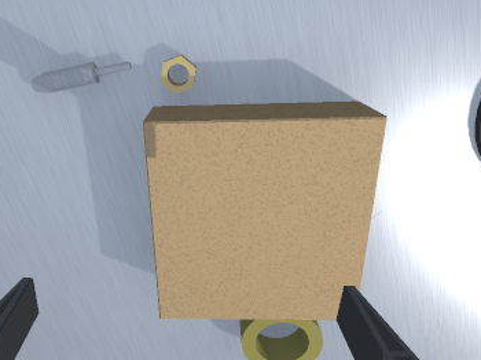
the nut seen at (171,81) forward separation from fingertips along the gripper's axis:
90 mm
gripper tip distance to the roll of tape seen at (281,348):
152 mm
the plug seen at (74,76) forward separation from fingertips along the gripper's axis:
87 mm
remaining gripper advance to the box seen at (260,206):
59 mm
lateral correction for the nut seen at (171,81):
left 10 mm
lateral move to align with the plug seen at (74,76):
left 56 mm
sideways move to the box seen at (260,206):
right 33 mm
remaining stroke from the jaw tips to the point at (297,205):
58 mm
